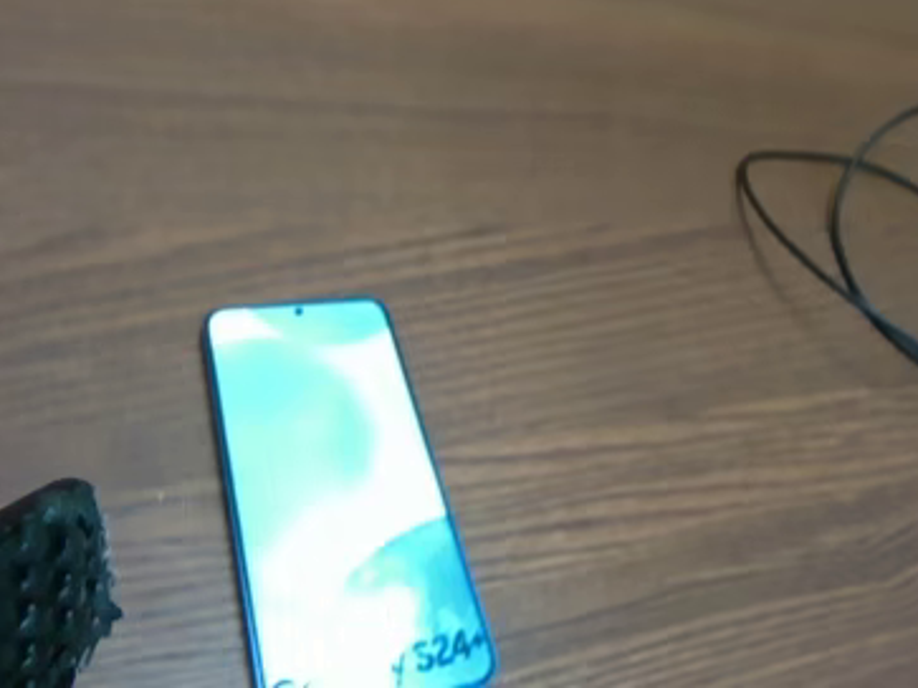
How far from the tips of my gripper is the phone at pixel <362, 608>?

19.8 centimeters

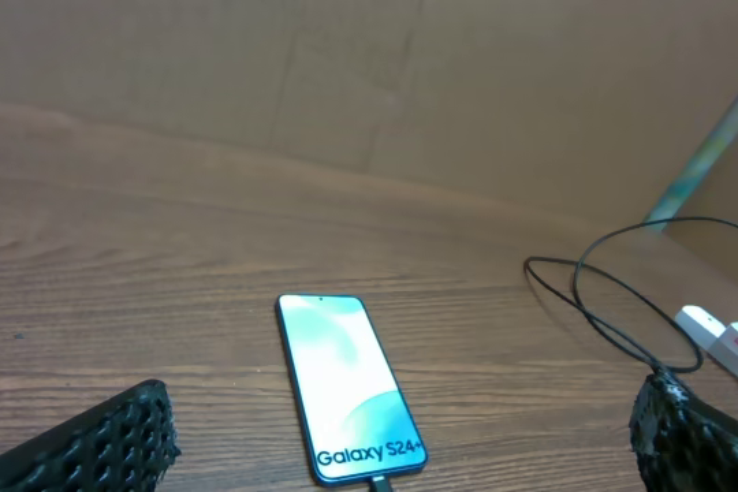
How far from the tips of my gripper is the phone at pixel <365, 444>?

19.8 centimeters

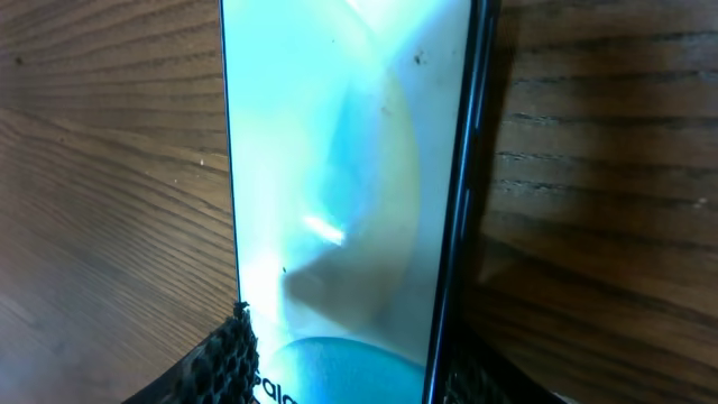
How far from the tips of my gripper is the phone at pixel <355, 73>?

6.5 centimeters

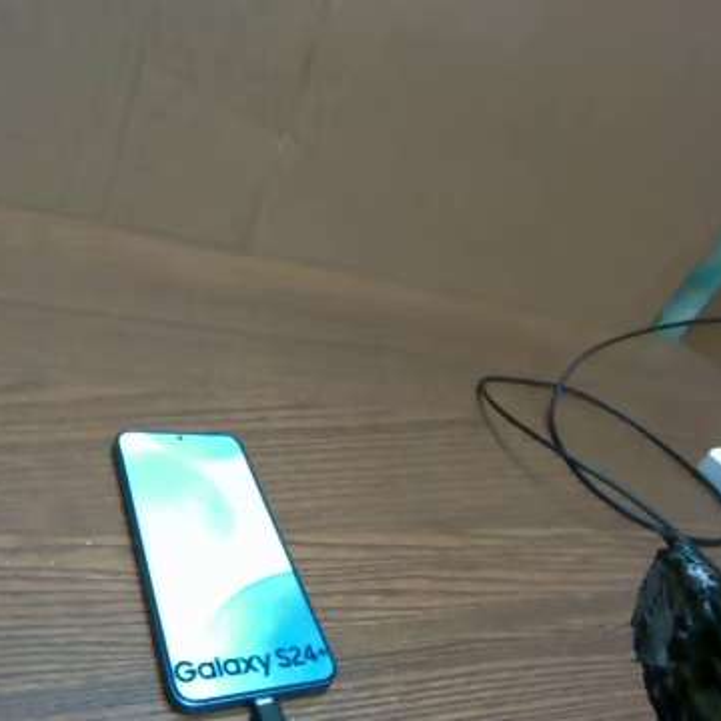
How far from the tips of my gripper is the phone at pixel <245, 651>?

19.8 centimeters

